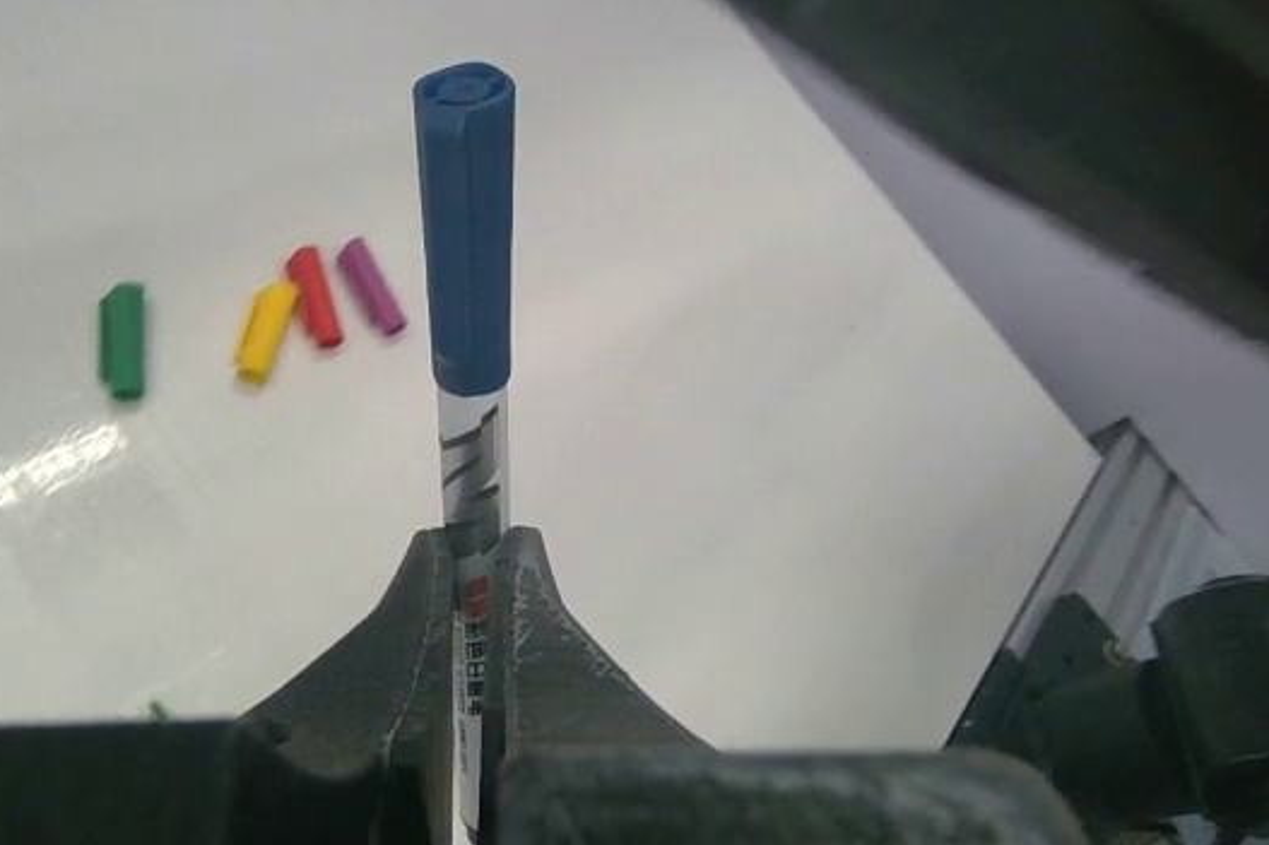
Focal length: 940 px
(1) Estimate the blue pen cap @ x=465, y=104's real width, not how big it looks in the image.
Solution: 11 millimetres
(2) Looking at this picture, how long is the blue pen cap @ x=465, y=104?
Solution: 42 millimetres
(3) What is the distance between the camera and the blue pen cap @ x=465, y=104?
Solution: 107 millimetres
